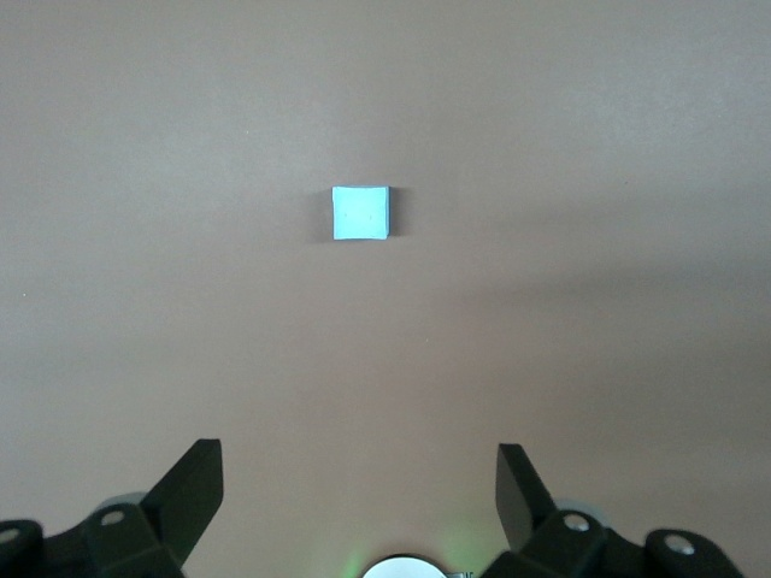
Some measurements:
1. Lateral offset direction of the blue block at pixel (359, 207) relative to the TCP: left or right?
left
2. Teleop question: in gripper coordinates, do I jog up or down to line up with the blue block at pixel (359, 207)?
up
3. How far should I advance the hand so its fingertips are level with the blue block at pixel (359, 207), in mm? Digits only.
378
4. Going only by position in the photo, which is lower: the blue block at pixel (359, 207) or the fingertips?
the fingertips
